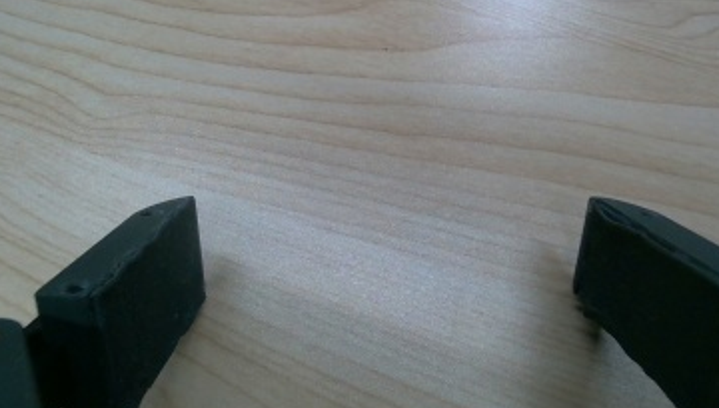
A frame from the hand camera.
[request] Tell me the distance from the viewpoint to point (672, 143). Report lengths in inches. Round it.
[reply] About 5 in.
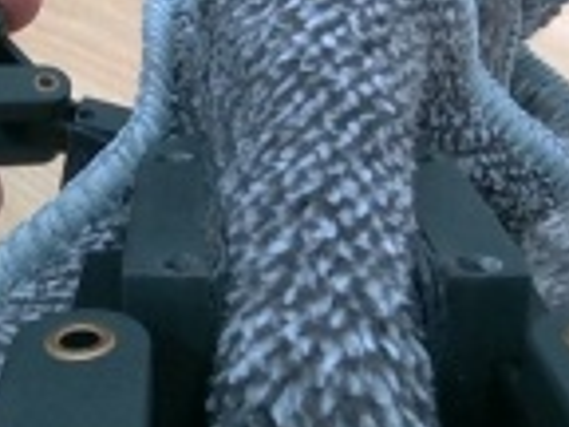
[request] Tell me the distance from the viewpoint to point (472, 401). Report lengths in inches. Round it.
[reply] About 3 in.
